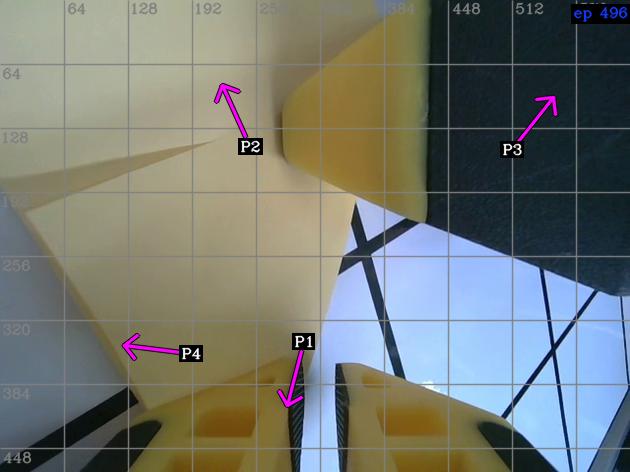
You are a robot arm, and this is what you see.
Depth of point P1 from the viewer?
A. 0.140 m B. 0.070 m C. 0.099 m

B

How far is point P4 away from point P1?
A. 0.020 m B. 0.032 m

B

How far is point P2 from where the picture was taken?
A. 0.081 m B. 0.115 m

A

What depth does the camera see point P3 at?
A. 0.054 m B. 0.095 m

A

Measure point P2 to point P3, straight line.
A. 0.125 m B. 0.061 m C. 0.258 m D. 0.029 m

B

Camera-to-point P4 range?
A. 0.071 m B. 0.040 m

A

